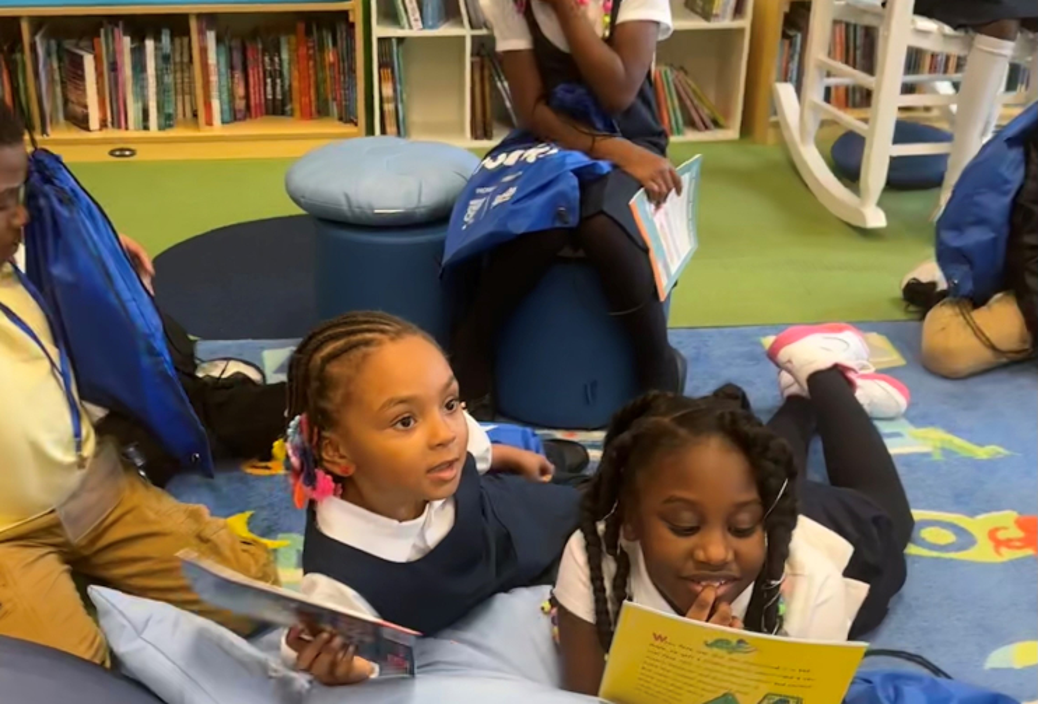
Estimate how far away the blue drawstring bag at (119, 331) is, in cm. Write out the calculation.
Edges: (45, 149), (184, 467)
True size ~ 40.9 cm
Size in the image = sqrt((184 - 45)**2 + (467 - 149)**2) = 347 px
Focal length ~ 1140 px
Depth = focal length * true size / size in the image = 1140 * 40.9 / 347 = 134.4 cm
